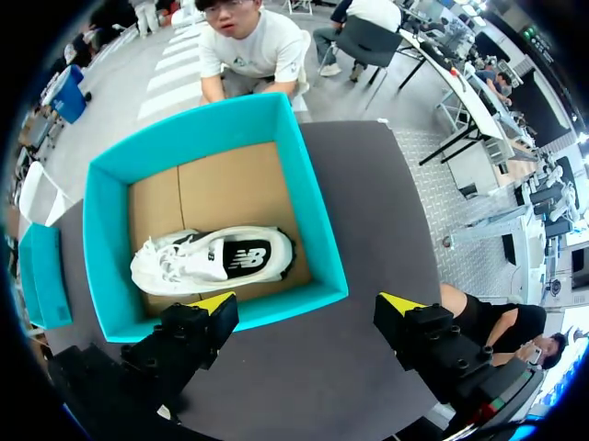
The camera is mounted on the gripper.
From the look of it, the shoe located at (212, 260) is 0.219 m from the camera.
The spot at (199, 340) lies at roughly 0.061 m from the camera.
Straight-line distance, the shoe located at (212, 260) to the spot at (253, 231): 0.068 m.
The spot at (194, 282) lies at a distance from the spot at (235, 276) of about 0.064 m.
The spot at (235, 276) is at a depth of 0.263 m.
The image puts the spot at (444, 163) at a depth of 1.579 m.
